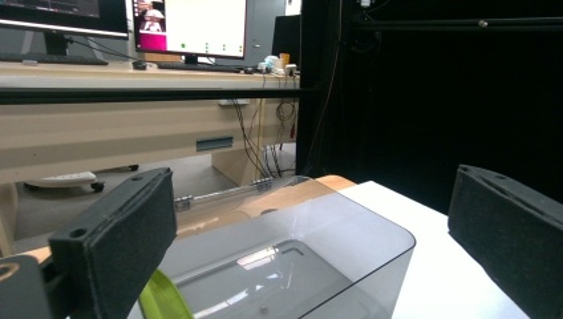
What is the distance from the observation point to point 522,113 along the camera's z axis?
99.5cm

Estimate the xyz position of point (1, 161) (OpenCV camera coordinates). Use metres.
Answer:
(-1.029, 0.008, 1.050)

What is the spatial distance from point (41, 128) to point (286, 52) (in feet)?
4.902

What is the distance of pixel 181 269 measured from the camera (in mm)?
334

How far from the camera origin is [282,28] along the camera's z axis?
2.108 m

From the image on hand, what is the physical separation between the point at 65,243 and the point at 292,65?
1805 mm

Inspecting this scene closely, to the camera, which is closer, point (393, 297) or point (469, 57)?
point (393, 297)

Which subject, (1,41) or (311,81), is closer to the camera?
(311,81)

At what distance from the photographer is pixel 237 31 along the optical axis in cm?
171.5

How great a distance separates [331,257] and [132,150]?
123.7 centimetres

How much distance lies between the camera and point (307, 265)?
36.0cm

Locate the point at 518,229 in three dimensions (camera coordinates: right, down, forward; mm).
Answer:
(58, 17, 70)

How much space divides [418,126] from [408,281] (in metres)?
1.111

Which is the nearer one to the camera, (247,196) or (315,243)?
(247,196)

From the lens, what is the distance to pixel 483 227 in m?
0.081

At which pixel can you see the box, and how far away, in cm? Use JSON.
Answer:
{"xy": [345, 259], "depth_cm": 34.3}

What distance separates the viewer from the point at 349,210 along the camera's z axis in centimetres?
32.7

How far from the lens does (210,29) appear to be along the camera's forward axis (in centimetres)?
164.9
